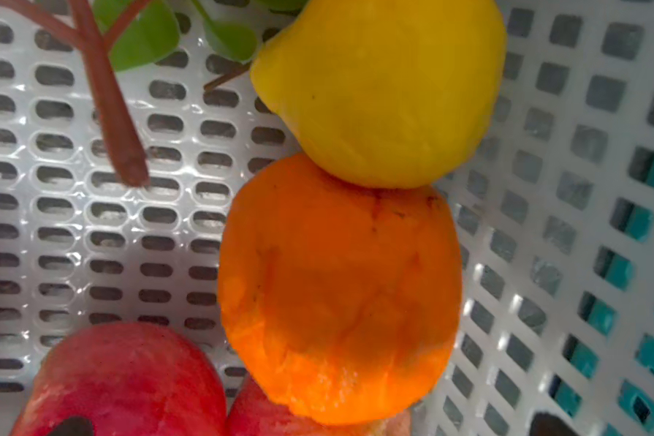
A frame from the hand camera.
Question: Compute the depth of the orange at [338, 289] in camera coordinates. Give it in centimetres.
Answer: 10.7

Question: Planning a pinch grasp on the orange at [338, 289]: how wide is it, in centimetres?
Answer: 5.8

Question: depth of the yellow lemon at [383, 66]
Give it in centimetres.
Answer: 10.2

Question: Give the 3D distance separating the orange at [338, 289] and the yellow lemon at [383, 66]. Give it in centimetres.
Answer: 4.6

